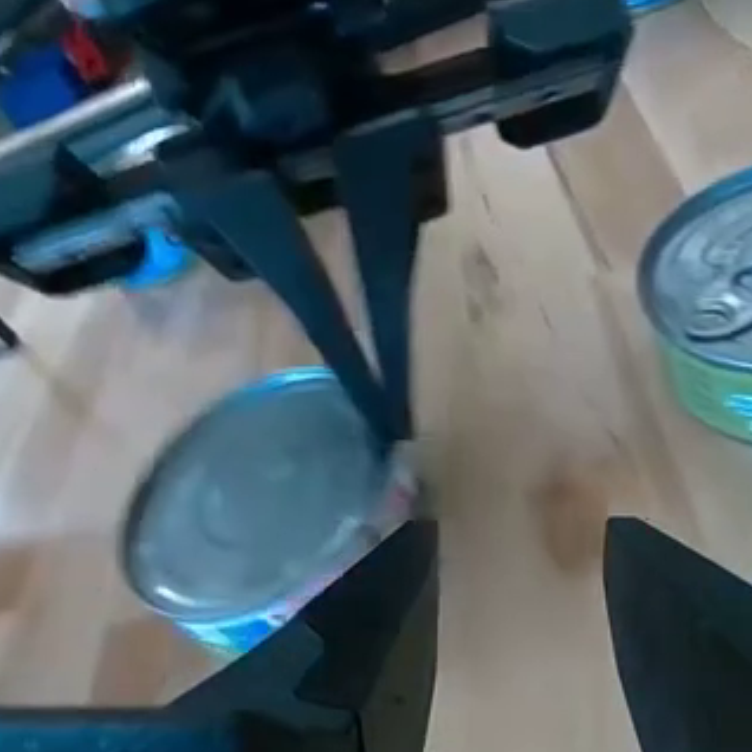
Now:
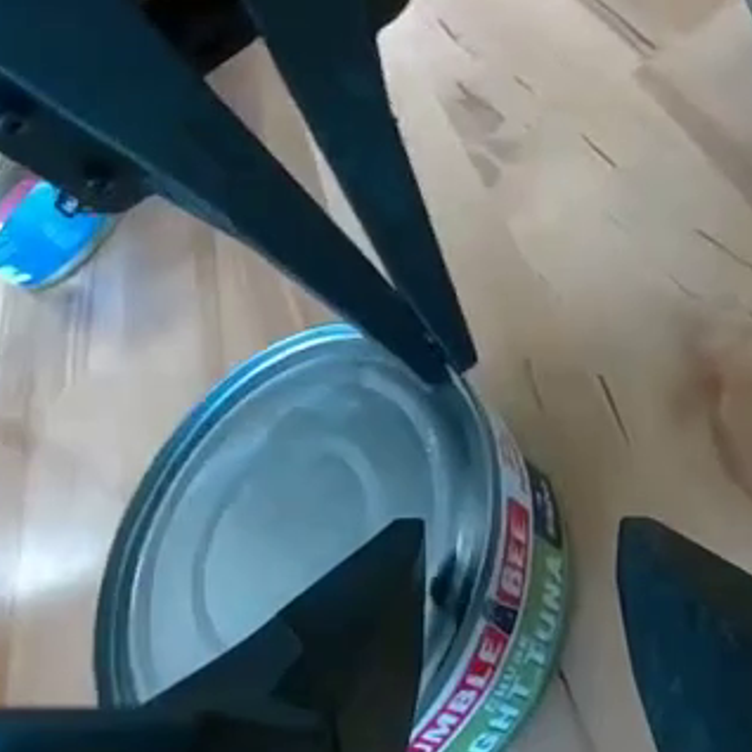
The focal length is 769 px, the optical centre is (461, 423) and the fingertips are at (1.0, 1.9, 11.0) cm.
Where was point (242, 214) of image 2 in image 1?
[302, 315]
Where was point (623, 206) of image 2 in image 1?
[548, 364]
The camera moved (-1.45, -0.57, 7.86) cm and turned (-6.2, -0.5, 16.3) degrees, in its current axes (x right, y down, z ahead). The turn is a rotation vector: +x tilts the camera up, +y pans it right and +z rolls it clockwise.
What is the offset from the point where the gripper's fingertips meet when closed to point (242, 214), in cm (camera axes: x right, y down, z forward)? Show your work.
Same point in image 1: (302, 315)
Lens distortion: small
Corrected for the turn = (302, 315) rotated by (6.2, 0.5, -16.3) degrees = (270, 279)
Parallax in y = 279 - 214 = 65 px
Pixels from centre = 279 - 423 = -144 px
Depth = (focal length * move down - pixels from centre * move ahead) / parallax = (769 * (-0.57) - (-144) * 7.86) / 65 = (-438.33 - (-1131.84)) / 65 = 693.51 / 65 = 10.7 cm
Right of the camera = (x - centre x) * depth / focal length = (242 - 461) * 10.7 / 769 = -3.0 cm
Down from the camera = (y - centre y) * depth / focal length = (214 - 423) * 10.7 / 769 = -2.9 cm
From the fingertips = (right, down, depth) - fingertips = (-3.0, -2.9, 10.7) - (1.0, 1.9, 11.0) = (-4.0, -4.8, -0.3) cm
Between the fingers? no
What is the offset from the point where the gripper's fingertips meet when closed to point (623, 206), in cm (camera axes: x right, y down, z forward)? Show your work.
Same point in image 1: (548, 364)
Lens distortion: small
Corrected for the turn = (548, 364) rotated by (6.2, 0.5, -16.3) degrees = (524, 257)
Parallax in x = 524 - 623 = -99 px
Pixels from centre = 524 - 461 = 63 px
Depth = (focal length * move right - pixels from centre * move ahead) / parallax = (769 * (-1.45) - 63 * 7.86) / (-99) = (-1115.05 - 495.18) / (-99) = -1610.23 / (-99) = 16.3 cm
Right of the camera = (x - centre x) * depth / focal length = (623 - 461) * 16.3 / 769 = 3.4 cm
Down from the camera = (y - centre y) * depth / focal length = (206 - 423) * 16.3 / 769 = -4.6 cm
From the fingertips = (right, down, depth) - fingertips = (3.4, -4.6, 16.3) - (1.0, 1.9, 11.0) = (2.4, -6.5, 5.3) cm
Between the fingers? no
